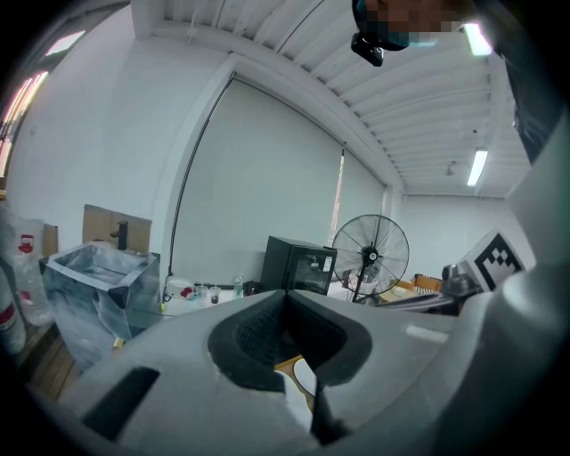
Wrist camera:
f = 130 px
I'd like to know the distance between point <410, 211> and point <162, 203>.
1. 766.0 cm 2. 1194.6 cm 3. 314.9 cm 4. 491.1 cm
4. 491.1 cm
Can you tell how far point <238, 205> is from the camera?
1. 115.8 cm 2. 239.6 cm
1. 115.8 cm
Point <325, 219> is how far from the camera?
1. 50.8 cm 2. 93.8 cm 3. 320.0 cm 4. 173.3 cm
4. 173.3 cm
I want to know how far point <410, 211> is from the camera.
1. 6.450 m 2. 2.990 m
2. 2.990 m
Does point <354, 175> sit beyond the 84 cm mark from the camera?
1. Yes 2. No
1. Yes
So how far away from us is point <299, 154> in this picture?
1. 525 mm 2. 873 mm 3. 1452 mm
3. 1452 mm
